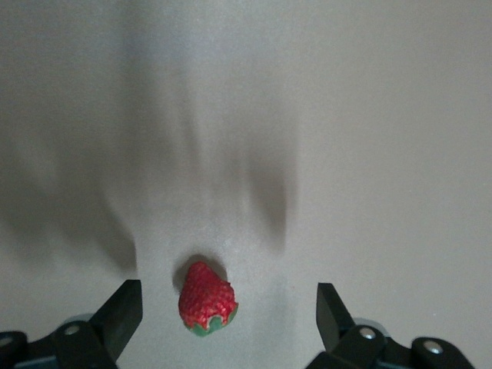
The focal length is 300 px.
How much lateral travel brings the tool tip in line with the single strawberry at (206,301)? 1.1 centimetres to the left or so.
